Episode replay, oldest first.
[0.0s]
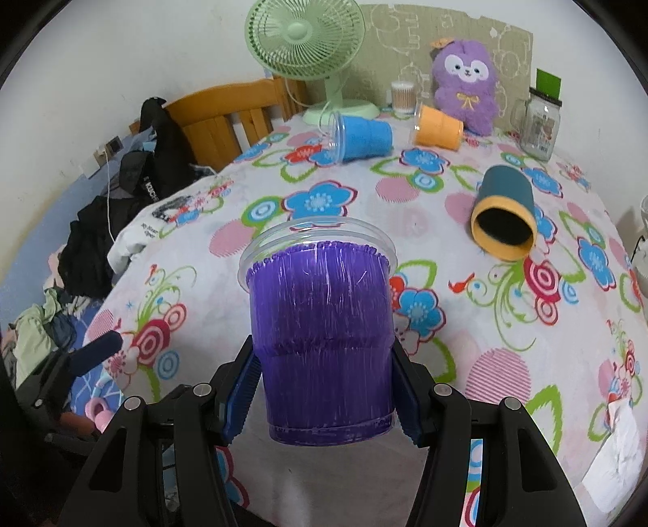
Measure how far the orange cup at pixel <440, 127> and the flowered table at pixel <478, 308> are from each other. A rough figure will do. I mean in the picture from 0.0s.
28 cm

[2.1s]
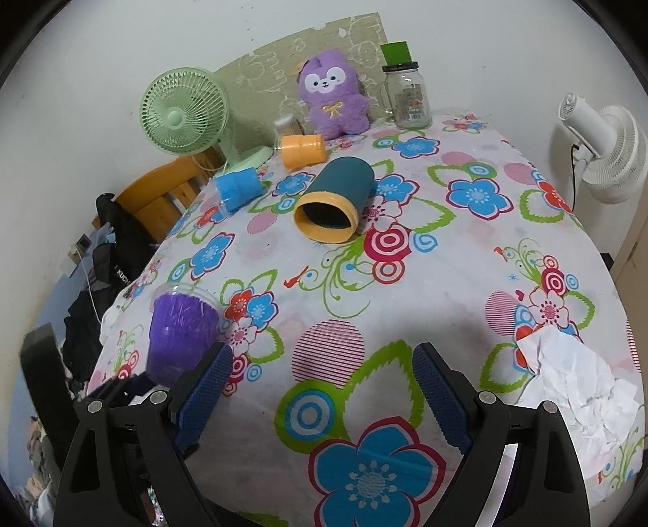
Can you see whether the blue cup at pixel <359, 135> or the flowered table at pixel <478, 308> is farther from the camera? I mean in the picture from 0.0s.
the blue cup

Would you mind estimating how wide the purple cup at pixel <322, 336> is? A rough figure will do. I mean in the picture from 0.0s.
6 cm

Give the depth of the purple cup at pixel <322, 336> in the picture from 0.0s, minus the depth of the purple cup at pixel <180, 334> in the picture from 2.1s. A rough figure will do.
-9 cm

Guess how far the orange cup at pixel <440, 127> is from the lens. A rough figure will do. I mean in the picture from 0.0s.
29 cm

